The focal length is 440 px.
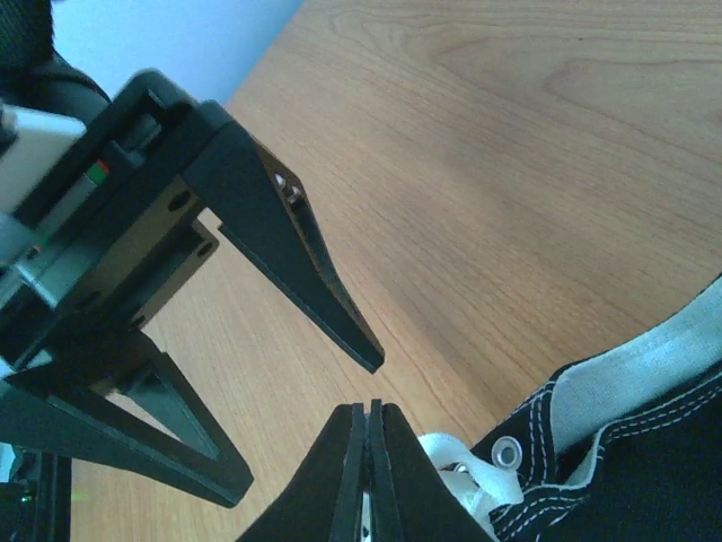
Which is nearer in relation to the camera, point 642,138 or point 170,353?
point 642,138

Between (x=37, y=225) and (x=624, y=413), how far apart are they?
6.85 inches

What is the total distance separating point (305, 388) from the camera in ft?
0.89

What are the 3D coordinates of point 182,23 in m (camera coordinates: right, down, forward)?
(-0.226, -0.310, 0.550)

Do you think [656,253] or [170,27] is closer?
[656,253]

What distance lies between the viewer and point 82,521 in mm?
367

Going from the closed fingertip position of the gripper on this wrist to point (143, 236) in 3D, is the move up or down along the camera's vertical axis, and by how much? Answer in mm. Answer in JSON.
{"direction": "up", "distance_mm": 43}

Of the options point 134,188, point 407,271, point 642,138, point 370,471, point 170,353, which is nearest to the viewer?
point 370,471

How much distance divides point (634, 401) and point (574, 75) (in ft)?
0.61

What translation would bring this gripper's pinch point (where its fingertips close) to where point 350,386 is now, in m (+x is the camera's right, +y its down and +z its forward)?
(-0.007, 0.032, 0.154)

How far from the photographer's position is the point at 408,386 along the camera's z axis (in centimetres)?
22.6

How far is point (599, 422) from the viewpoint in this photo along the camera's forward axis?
132 mm

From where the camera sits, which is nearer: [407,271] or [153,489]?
[407,271]

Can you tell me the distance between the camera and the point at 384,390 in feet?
0.77

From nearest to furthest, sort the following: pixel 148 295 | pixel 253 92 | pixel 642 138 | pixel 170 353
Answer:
pixel 148 295, pixel 642 138, pixel 170 353, pixel 253 92

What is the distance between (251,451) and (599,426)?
0.21 meters

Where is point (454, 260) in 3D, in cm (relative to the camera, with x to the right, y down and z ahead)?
(5.0, -0.5, 24.1)

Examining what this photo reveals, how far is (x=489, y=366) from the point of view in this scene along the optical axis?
20.4cm

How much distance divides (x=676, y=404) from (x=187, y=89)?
63.3 centimetres

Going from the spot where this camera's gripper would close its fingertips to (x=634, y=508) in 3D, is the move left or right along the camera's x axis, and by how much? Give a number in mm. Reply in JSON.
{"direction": "right", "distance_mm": 76}

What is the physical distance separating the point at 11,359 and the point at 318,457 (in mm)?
111

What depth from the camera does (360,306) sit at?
0.889ft

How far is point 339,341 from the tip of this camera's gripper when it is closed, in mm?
40

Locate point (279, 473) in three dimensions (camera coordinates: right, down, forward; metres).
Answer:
(-0.048, 0.118, 0.255)

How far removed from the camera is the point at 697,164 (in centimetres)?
18.2

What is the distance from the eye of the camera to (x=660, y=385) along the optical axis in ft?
0.41

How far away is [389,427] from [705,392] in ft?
0.31
